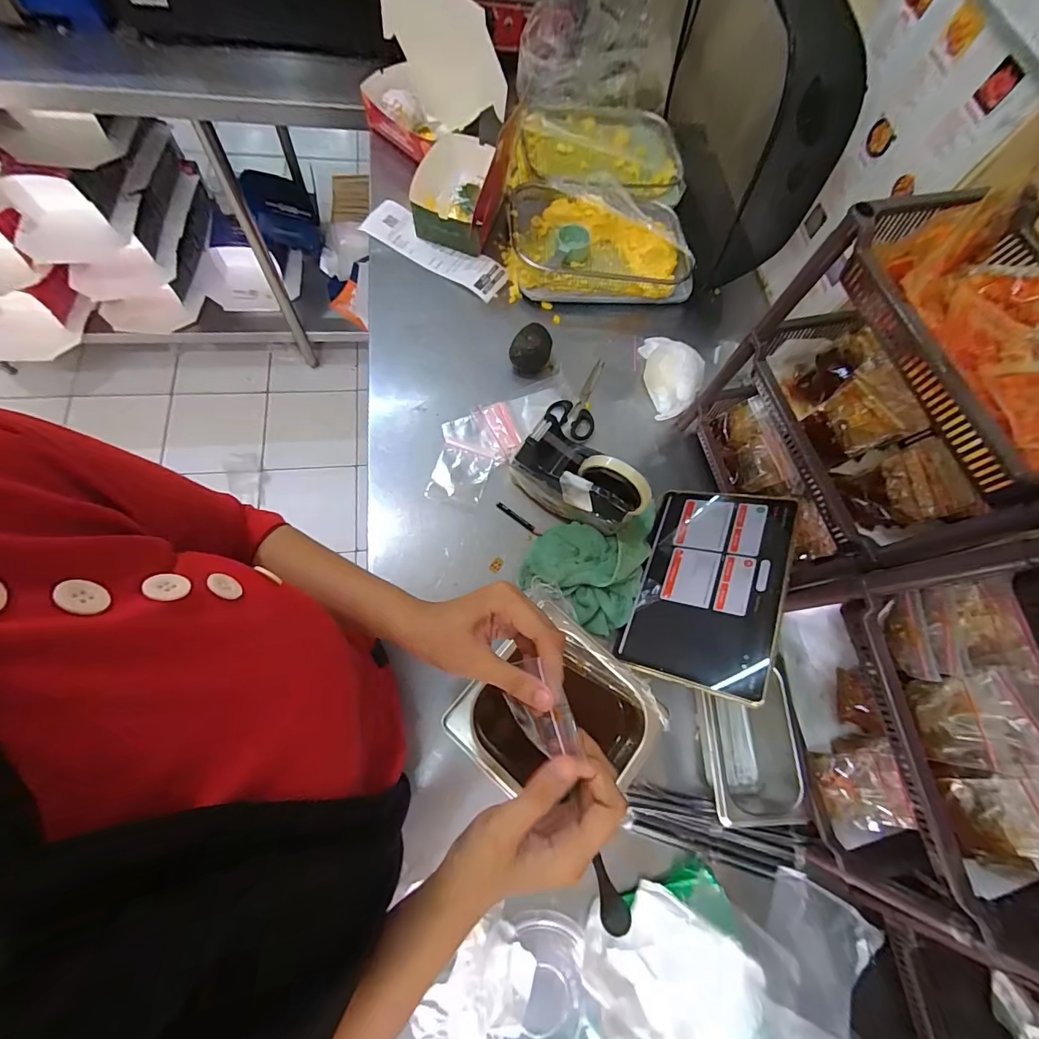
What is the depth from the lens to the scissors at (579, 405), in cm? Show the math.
Edge pixels: (598, 359), (579, 441)
True size parallel to the image plane ≈ 12.8 cm
Size in pixels = √((598 − 579)² + (441 − 359)²) = 84 px
Focal length ≈ 440 px
Depth = focal length × true size ÷ size in pixels = 440 × 12.8 ÷ 84 = 67.0 cm
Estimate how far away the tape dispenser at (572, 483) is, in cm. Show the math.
Edge pixels: (520, 446), (652, 518)
True size parallel to the image plane ≈ 18.6 cm
Size in pixels = √((652 − 520)² + (518 − 446)²) = 150 px
Depth = focal length × true size ÷ size in pixels = 440 × 18.6 ÷ 150 = 54.6 cm
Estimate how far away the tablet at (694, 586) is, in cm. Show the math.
Edge pixels: (748, 495), (687, 686)
True size parallel to the image plane ≈ 24.4 cm
Size in pixels = √((748 − 687)² + (686 − 495)²) = 201 px
Depth = focal length × true size ÷ size in pixels = 440 × 24.4 ÷ 201 = 53.4 cm
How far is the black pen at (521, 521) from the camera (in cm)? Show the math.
Edge pixels: (496, 502), (539, 535)
True size parallel to the image plane ≈ 7.2 cm
Size in pixels = √((539 − 496)² + (535 − 502)²) = 54 px
Depth = focal length × true size ÷ size in pixels = 440 × 7.2 ÷ 54 = 58.7 cm
